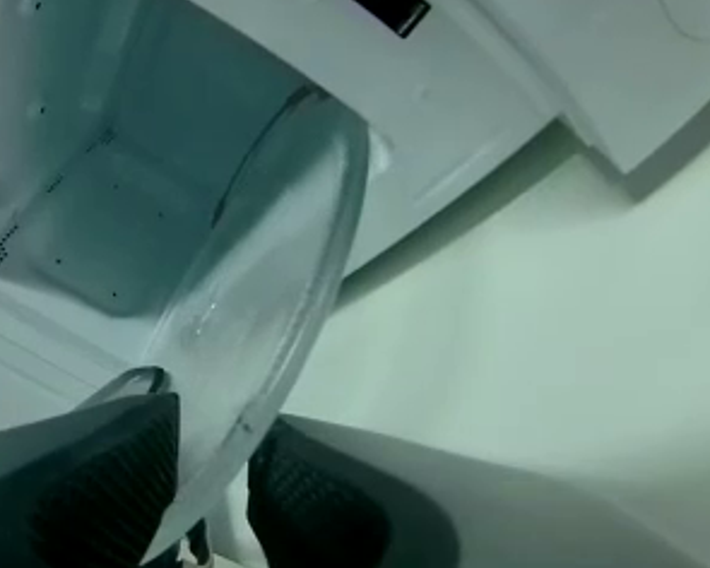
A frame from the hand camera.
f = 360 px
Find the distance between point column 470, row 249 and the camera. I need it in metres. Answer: 0.150 m
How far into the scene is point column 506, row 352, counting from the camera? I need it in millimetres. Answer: 118 mm
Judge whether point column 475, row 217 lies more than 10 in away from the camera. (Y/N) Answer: N
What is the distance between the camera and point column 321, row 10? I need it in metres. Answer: 0.084 m
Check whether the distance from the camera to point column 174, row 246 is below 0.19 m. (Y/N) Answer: N
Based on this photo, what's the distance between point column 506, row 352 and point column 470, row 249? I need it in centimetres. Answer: 4.7 cm
